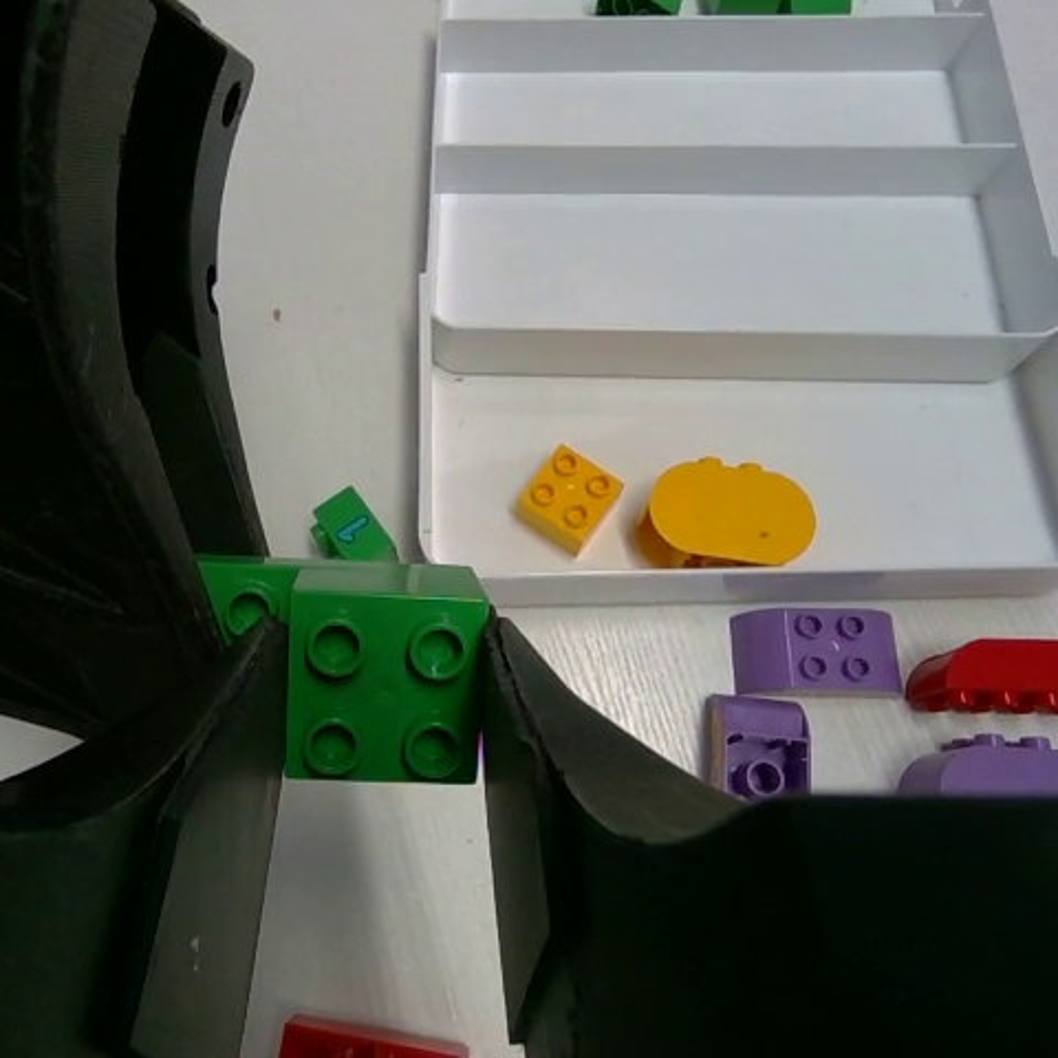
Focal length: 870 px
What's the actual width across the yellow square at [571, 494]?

Roughly 31 mm

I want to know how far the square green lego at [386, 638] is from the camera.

Roughly 137 mm

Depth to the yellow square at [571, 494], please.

Roughly 350 mm

